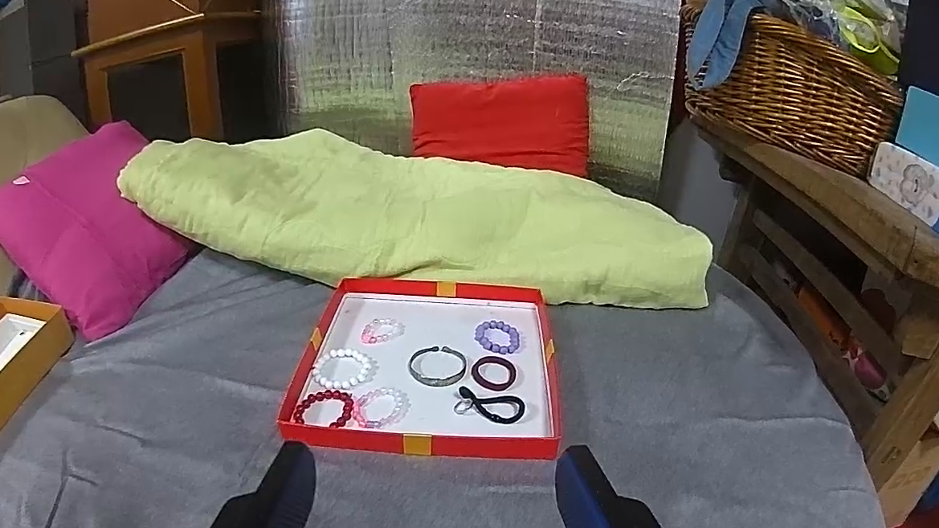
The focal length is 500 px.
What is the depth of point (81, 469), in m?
0.412
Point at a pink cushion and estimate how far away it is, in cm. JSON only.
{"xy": [94, 253], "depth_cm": 62.5}
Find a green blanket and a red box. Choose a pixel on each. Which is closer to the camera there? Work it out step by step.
Green blanket: pixel (322, 206), depth ≈ 71.4 cm
Red box: pixel (540, 445), depth ≈ 43.4 cm
Comparison: 43.4 < 71.4
Answer: red box
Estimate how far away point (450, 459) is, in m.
0.448
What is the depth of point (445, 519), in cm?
39.1
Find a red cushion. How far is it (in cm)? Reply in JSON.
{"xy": [523, 123], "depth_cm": 103.9}
